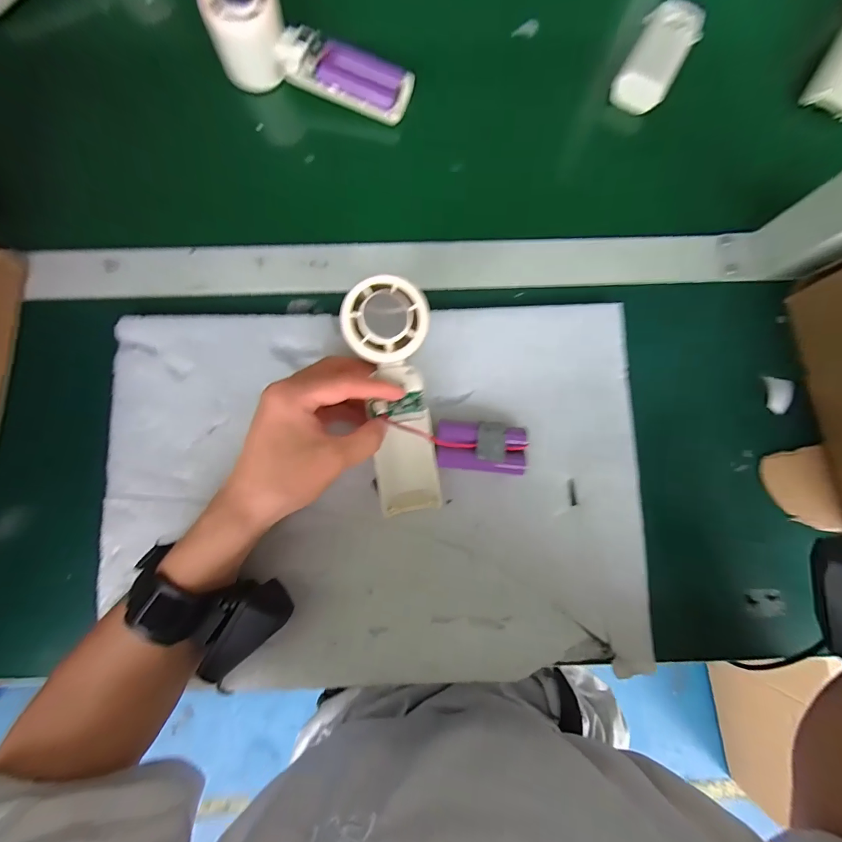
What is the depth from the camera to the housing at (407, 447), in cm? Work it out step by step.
Opposite edges: (381, 274), (398, 514)
True size across the view ≈ 17.1 cm
Apparent size = √((398 - 381)² + (514 - 274)²) = 241 px
Focal length ≈ 380 px
Depth = focal length × true size / apparent size = 380 × 17.1 / 241 = 27.0 cm
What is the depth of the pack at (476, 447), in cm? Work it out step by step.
Opposite edges: (434, 438), (528, 446)
True size across the view ≈ 7.0 cm
Apparent size = √((528 - 434)² + (446 - 438)²) = 94 px
Depth = focal length × true size / apparent size = 380 × 7.0 / 94 = 28.3 cm
